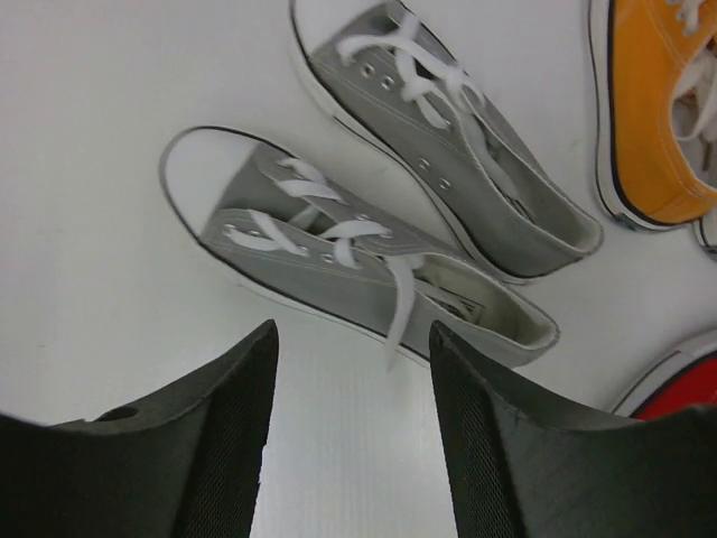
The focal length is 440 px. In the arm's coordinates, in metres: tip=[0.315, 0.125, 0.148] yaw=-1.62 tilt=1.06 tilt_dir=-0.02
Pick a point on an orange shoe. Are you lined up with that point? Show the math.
Orange shoe: at (653, 62)
Spot straight below the gripper: (362, 343)
Gap right in the image ~ 0.175 m
Gap up in the image ~ 0.162 m
Image right, in the arm's axes = (cos(yaw), sin(yaw)) = (cos(-1.62), sin(-1.62)) = (-0.049, -0.999)
Image up, in the arm's axes = (-sin(yaw), cos(yaw)) = (0.999, -0.049)
Move = gap right * image right + gap up * image up = 0.175 * (-0.049, -0.999) + 0.162 * (0.999, -0.049) = (0.153, -0.183) m
Target = tip + move = (0.315, 0.125) + (0.153, -0.183) = (0.468, -0.058) m
Distance to move = sqrt(0.153**2 + (-0.183)**2) = 0.239 m
Lined up (within 0.02 m)? 0.239 >= 0.02, so no
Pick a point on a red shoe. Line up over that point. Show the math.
Red shoe: at (678, 381)
Spot straight below the gripper: (362, 343)
Gap right in the image ~ 0.179 m
Gap up in the image ~ -0.023 m
Image right, in the arm's axes = (cos(yaw), sin(yaw)) = (cos(-1.62), sin(-1.62)) = (-0.049, -0.999)
Image up, in the arm's axes = (-sin(yaw), cos(yaw)) = (0.999, -0.049)
Move = gap right * image right + gap up * image up = 0.179 * (-0.049, -0.999) + (-0.023) * (0.999, -0.049) = (-0.032, -0.178) m
Target = tip + move = (0.315, 0.125) + (-0.032, -0.178) = (0.283, -0.053) m
Distance to move = sqrt((-0.032)**2 + (-0.178)**2) = 0.181 m
Lined up before the move (within 0.02 m)? 0.181 >= 0.02, so no
